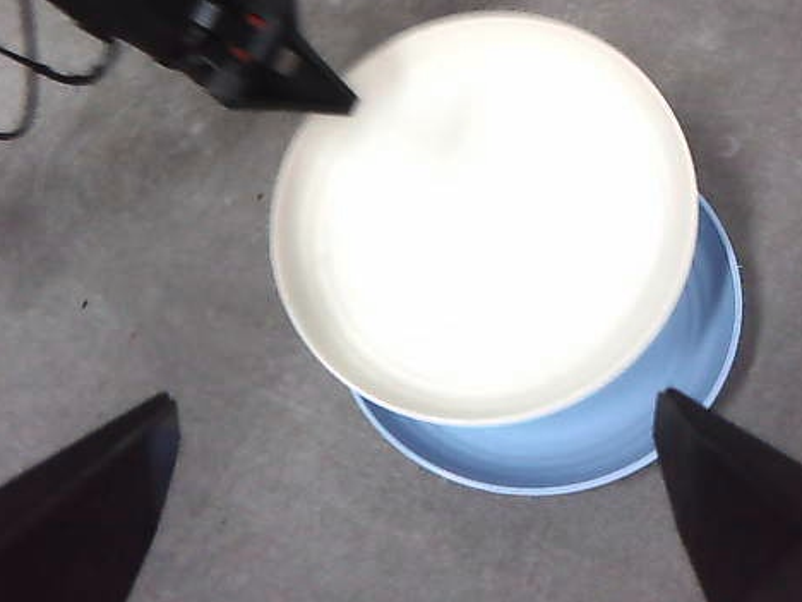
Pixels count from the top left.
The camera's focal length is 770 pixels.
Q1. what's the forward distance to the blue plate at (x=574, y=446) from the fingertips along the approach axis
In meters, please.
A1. 0.195

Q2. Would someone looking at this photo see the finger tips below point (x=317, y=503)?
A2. no

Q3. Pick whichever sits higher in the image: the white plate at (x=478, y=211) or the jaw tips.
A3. the white plate at (x=478, y=211)

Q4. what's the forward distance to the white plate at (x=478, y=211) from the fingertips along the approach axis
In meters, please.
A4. 0.264

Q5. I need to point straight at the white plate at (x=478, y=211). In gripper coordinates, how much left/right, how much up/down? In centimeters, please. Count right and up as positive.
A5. [+3.1, -6.0]

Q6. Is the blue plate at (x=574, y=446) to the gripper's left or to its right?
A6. right

